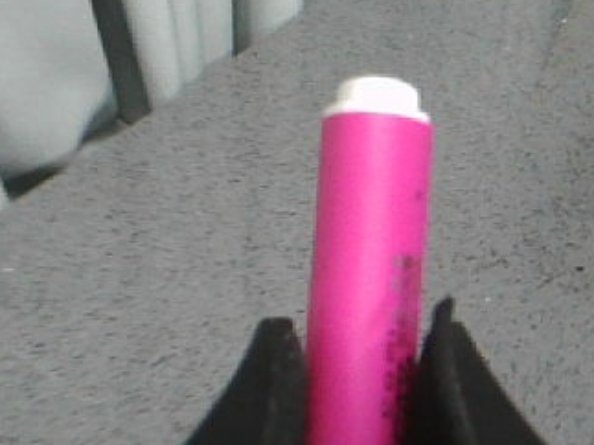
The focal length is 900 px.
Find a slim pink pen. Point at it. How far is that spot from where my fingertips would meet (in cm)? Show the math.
Where the fingertips would meet: at (360, 387), depth ≈ 11.6 cm
Slim pink pen: at (376, 129), depth ≈ 11.5 cm
Ahead = object depth − fingertip depth = 11.5 − 11.6 = -0.1 cm
Right of the fingertips ≈ 0.2 cm
Down from the fingertips ≈ -3.3 cm
Straight-line distance = √(ahead² + right² + down²) = √((-0.1)² + 0.2² + (-3.3)²) = 3.3 cm
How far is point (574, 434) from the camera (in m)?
0.355
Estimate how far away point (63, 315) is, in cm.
39.7
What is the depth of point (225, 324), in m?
0.395
